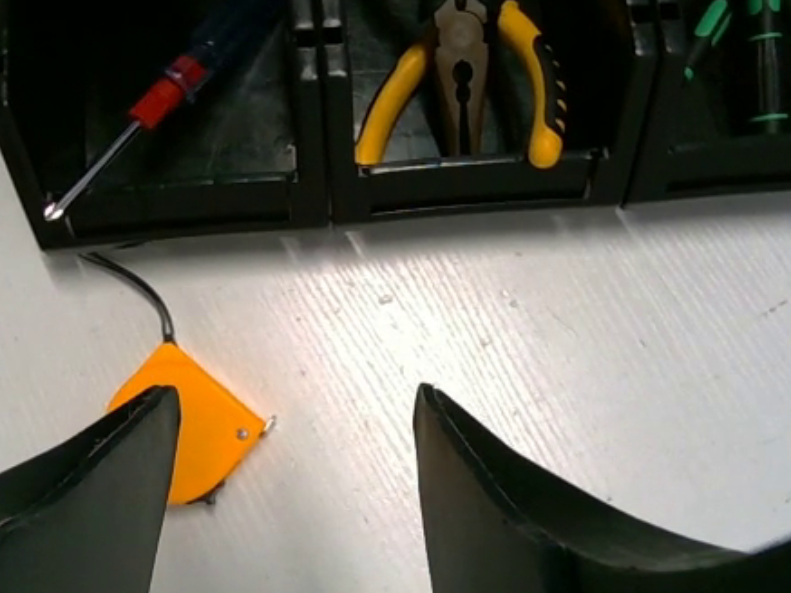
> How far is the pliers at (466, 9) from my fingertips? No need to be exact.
about 213 millimetres
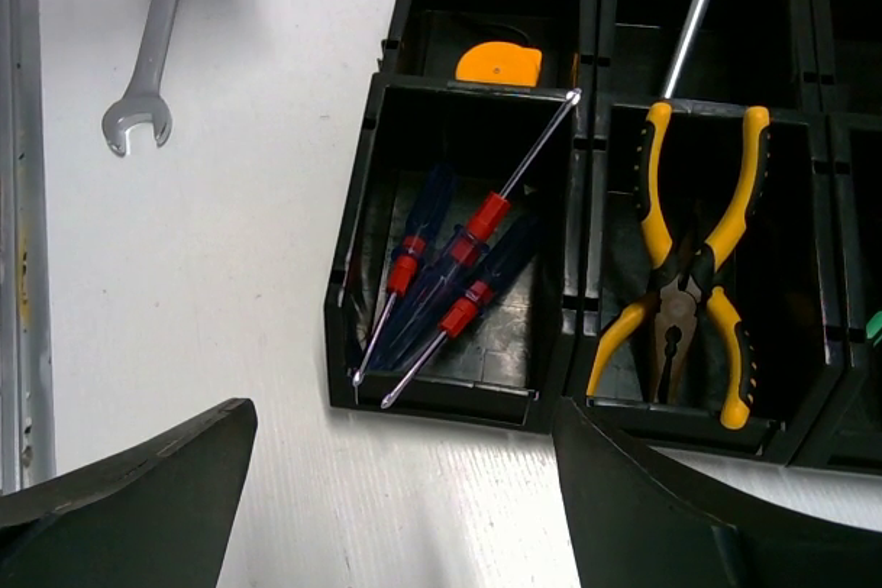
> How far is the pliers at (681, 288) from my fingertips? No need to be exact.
about 215 millimetres
